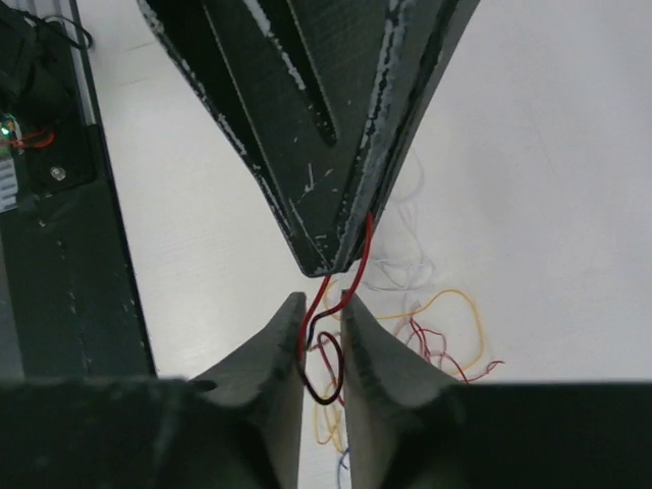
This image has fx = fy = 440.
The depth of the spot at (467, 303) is 17.1 in.
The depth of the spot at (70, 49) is 19.6 in.
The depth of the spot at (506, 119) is 18.2 in.
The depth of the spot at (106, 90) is 19.4 in.
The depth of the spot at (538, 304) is 17.0 in.
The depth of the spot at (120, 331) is 17.7 in.
